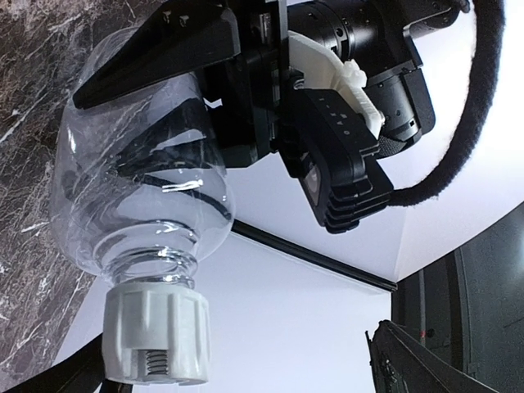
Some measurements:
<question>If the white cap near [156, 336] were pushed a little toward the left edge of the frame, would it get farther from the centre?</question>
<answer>yes</answer>
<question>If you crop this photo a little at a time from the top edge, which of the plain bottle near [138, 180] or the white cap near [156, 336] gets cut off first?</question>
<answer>the plain bottle</answer>
